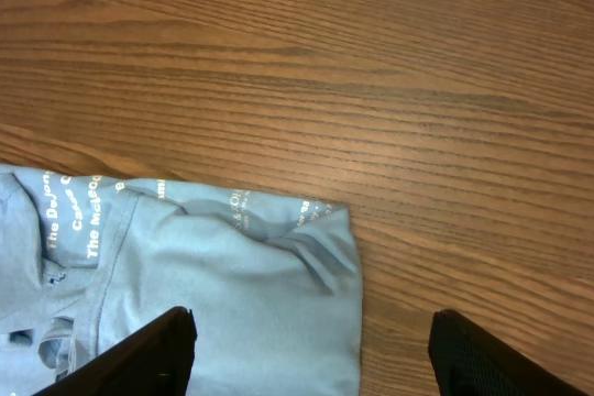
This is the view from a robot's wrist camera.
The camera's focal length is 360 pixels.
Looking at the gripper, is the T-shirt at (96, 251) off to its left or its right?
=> Left.
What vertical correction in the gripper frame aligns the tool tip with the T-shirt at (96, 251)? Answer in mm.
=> Down 79mm.
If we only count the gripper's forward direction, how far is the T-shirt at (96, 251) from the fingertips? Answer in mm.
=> 155mm.
